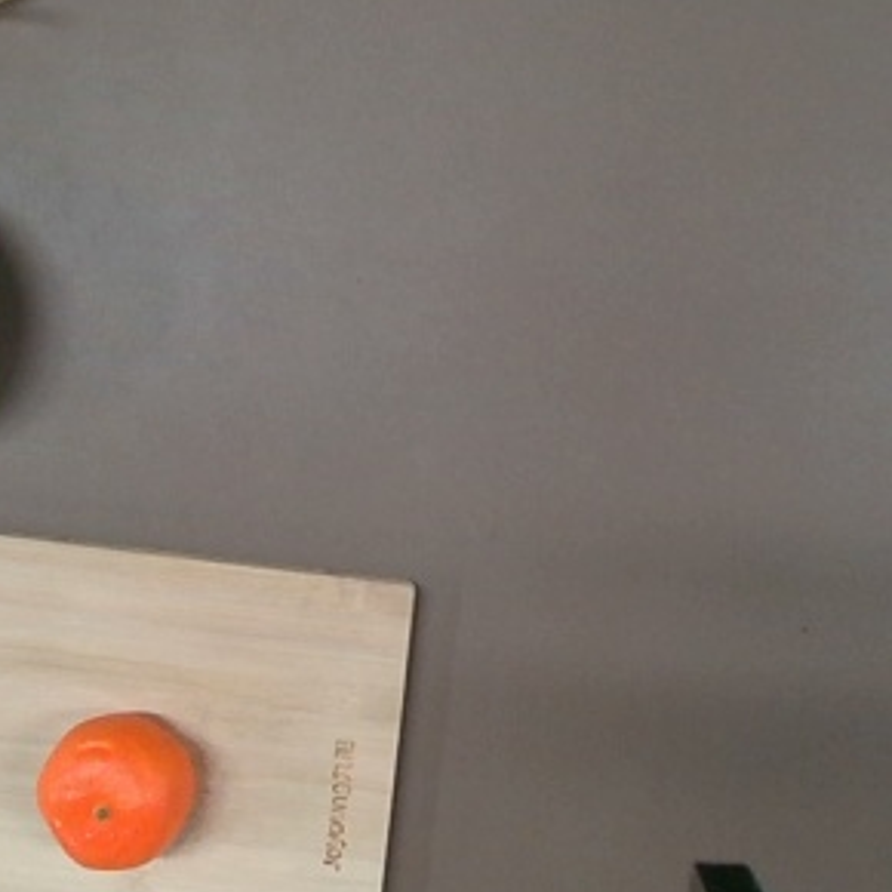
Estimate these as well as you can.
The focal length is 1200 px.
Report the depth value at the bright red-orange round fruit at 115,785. roughly 56.3cm
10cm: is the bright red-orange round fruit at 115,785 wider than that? no
